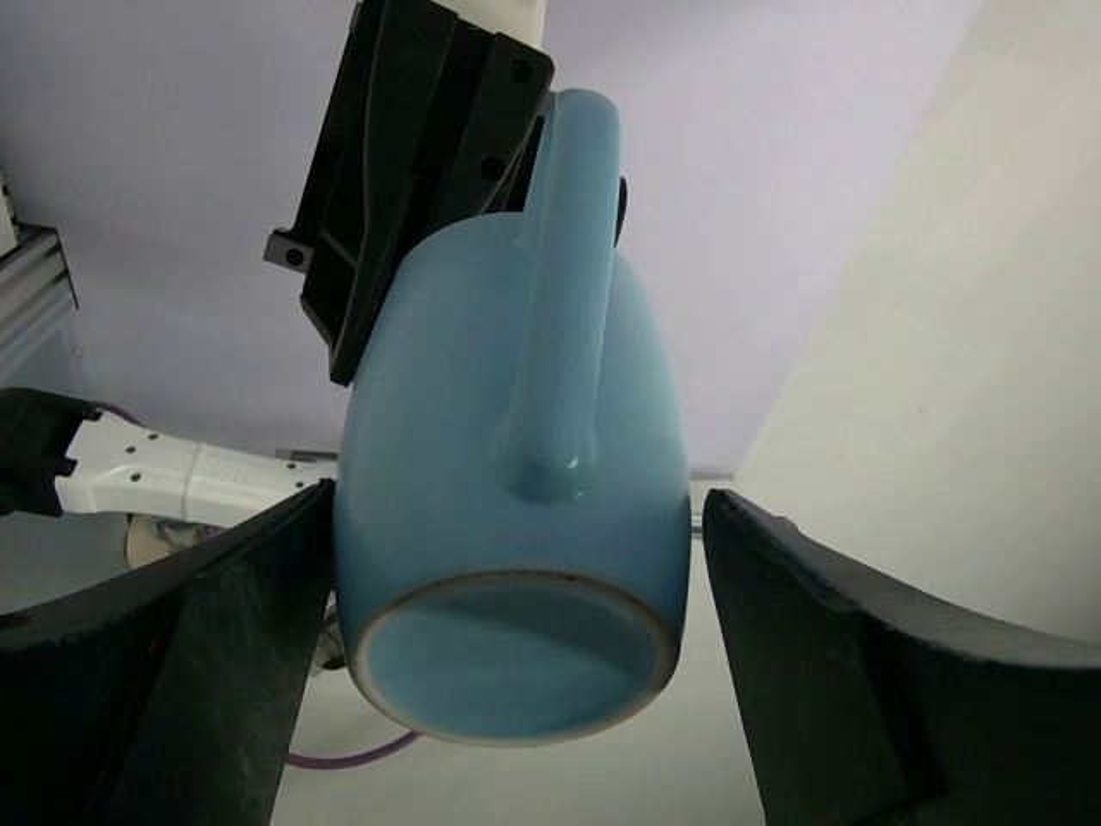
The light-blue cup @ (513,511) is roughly 7 cm across.
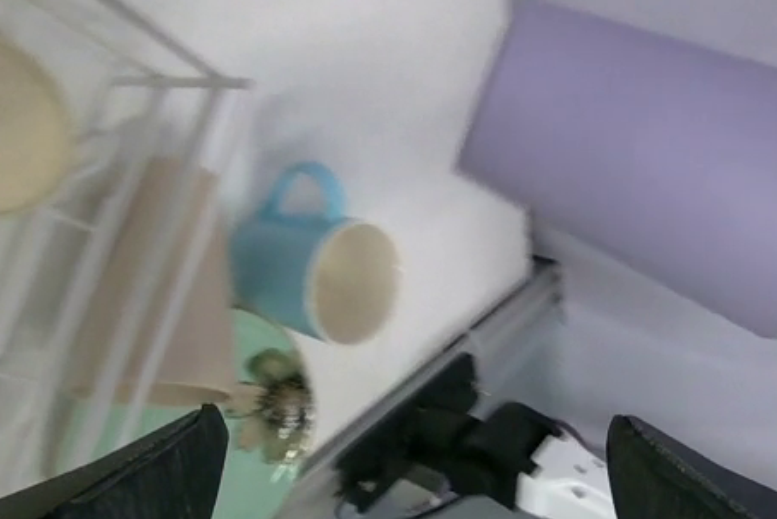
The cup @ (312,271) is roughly 11 cm across.
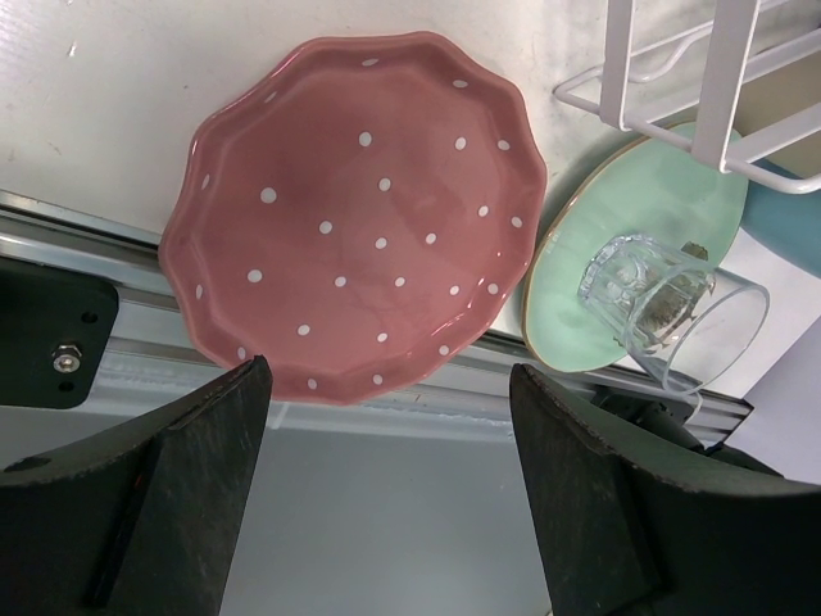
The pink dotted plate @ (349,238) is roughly 19 cm across.
